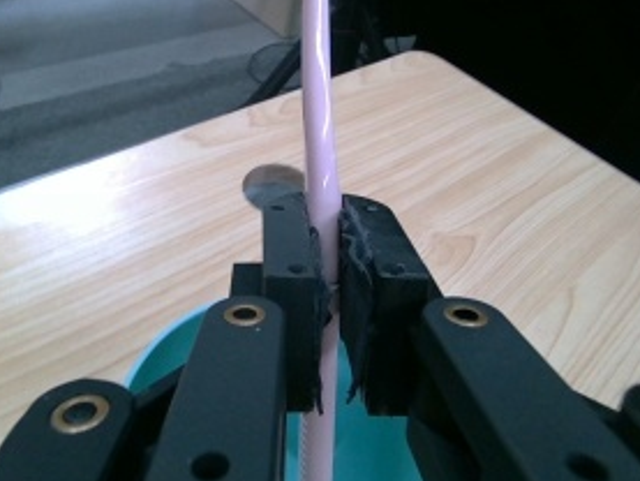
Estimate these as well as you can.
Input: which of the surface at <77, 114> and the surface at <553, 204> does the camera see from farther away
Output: the surface at <77, 114>
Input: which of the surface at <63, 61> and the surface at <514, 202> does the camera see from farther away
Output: the surface at <63, 61>
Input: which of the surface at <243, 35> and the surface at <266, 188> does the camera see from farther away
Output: the surface at <243, 35>
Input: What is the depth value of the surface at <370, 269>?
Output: 82 millimeters
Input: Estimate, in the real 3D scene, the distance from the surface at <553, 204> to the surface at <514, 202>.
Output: 32 millimeters
